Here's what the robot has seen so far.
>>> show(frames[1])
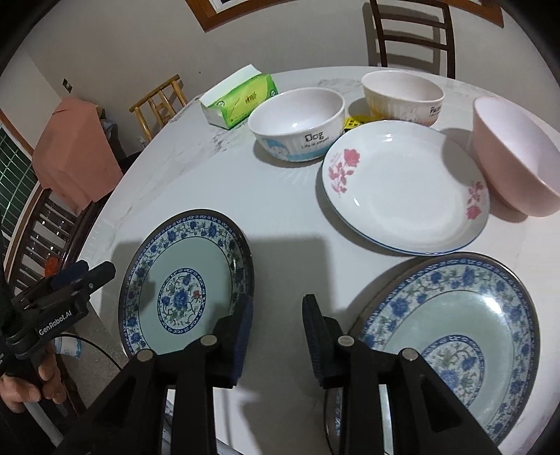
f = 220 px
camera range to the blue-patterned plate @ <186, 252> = 226mm.
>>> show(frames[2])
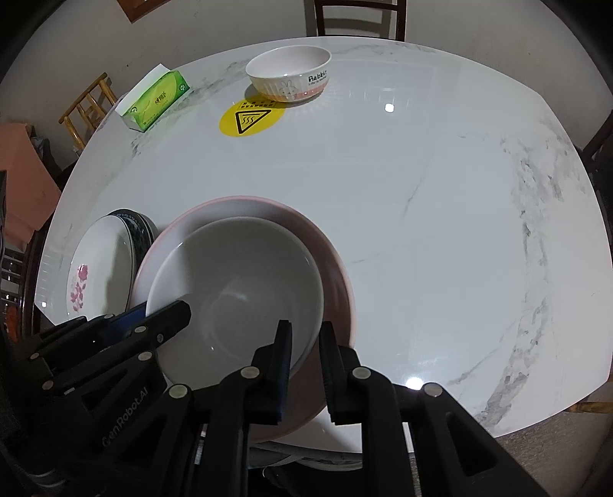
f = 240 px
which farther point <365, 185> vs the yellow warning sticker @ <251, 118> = The yellow warning sticker @ <251, 118>.
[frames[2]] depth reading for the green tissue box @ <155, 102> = 291mm.
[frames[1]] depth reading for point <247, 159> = 286mm.
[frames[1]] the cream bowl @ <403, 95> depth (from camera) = 221mm.
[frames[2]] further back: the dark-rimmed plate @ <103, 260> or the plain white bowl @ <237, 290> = The dark-rimmed plate.
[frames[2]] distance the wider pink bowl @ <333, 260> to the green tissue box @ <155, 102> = 447mm.
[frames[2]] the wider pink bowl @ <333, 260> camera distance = 122mm.
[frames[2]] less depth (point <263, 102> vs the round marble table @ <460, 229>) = The round marble table @ <460, 229>.
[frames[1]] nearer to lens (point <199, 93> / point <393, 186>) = Point <393, 186>.
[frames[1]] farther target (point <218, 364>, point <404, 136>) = Point <404, 136>.
